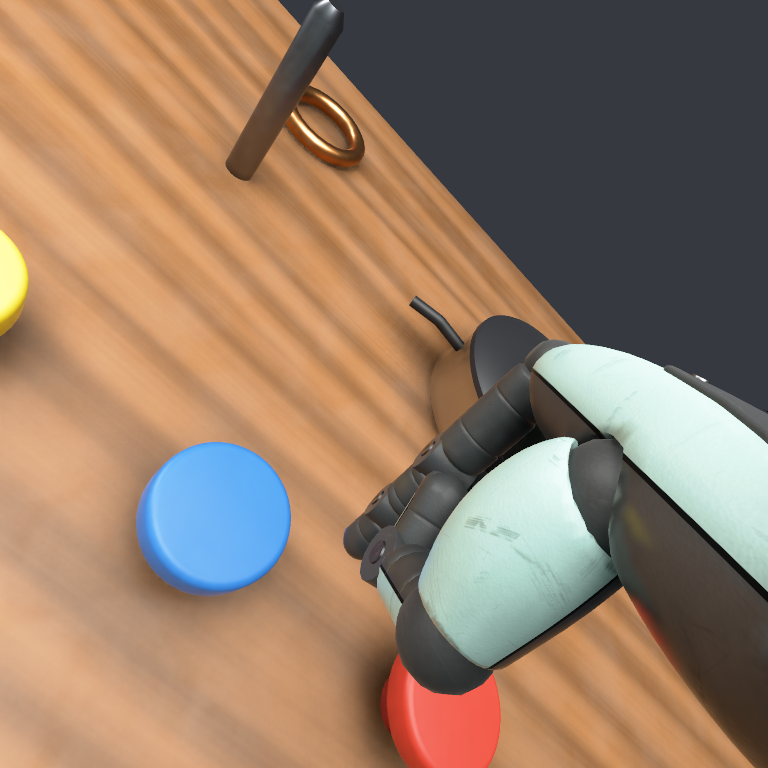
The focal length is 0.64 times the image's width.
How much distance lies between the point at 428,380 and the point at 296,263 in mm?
143

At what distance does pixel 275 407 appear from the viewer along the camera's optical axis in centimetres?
31.3

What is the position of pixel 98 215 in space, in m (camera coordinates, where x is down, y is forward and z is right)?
(-0.099, 0.296, -0.168)

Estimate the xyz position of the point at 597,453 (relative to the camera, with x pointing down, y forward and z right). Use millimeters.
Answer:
(10, 75, 32)

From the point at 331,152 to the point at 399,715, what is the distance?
44.0 cm

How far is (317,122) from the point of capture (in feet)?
1.645

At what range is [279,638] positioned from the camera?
0.251 m

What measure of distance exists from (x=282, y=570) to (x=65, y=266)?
0.654ft

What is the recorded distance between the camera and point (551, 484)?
0.243ft

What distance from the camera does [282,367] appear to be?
1.086 feet

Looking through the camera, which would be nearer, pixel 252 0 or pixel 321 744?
pixel 321 744

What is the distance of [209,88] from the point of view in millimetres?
417

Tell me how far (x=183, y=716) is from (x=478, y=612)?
0.646ft

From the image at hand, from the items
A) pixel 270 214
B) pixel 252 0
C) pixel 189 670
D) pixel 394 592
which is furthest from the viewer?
pixel 252 0

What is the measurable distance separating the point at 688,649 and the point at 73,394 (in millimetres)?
263

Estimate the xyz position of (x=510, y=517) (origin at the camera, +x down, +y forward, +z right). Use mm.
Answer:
(20, 76, 19)

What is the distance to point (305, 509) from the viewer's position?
294 millimetres

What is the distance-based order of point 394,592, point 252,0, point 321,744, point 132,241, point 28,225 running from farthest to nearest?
1. point 252,0
2. point 132,241
3. point 28,225
4. point 321,744
5. point 394,592

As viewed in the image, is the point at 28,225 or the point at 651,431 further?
the point at 28,225

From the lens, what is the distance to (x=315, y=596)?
0.896 ft

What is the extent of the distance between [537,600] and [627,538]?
0.018 meters

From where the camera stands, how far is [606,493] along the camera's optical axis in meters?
0.071

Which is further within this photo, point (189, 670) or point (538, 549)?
point (189, 670)
